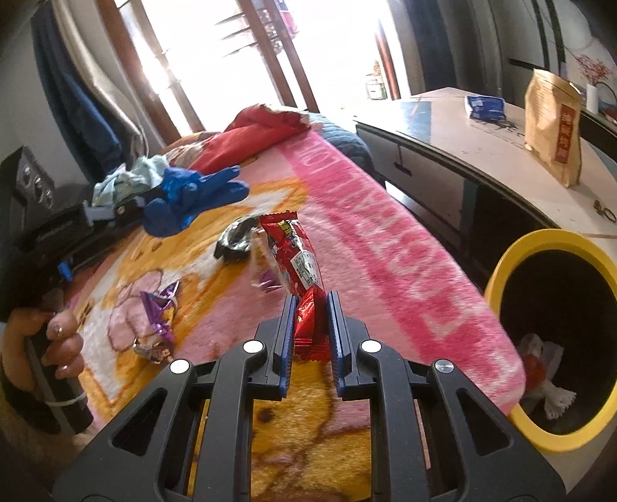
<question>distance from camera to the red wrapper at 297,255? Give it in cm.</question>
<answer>I'd say 13.1 centimetres.</answer>
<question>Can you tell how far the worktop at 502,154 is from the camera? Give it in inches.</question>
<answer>Maybe 17.1 inches.</answer>
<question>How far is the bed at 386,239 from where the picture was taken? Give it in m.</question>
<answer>I'd say 0.216 metres.</answer>
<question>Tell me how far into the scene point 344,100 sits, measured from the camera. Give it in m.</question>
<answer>I'd estimate 2.414 metres.</answer>
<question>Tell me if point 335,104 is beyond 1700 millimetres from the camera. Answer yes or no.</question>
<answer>Yes.</answer>
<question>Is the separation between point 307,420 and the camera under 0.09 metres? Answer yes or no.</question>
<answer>No.</answer>
